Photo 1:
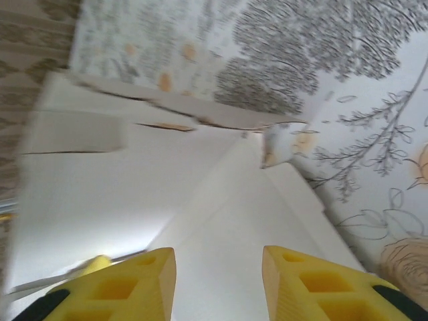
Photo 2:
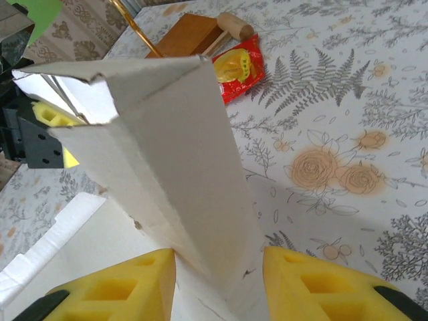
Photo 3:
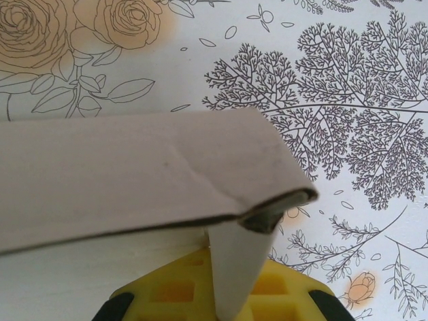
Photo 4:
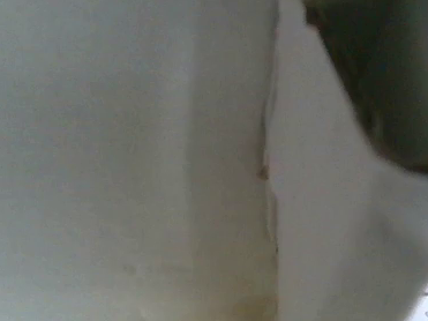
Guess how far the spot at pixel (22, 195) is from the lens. ~11.5 centimetres.
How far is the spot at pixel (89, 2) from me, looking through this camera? ~11.1 centimetres.
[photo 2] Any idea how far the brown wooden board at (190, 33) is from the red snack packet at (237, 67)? ~15.6 centimetres.
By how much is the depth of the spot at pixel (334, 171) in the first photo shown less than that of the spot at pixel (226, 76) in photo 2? 20.3 centimetres.
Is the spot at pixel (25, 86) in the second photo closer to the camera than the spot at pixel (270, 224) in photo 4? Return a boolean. False
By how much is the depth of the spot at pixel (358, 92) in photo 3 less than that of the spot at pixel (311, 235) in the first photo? 2.6 centimetres.
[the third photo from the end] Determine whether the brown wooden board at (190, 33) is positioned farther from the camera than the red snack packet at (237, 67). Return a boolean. True
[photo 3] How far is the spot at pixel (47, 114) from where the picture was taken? ~10.9 centimetres.
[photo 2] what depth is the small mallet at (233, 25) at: ~38.7 centimetres.
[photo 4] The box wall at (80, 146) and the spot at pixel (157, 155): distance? ~1.8 centimetres.
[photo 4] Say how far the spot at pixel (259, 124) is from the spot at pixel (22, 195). ~6.0 centimetres.
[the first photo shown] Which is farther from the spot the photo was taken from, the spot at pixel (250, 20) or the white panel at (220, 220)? The white panel at (220, 220).
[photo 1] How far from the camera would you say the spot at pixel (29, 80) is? ~45.5 centimetres.
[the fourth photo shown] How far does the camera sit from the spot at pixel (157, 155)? ~11.6 centimetres.
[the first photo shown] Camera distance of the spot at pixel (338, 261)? ~15.7 centimetres.
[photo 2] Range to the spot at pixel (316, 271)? ~7.1 centimetres.
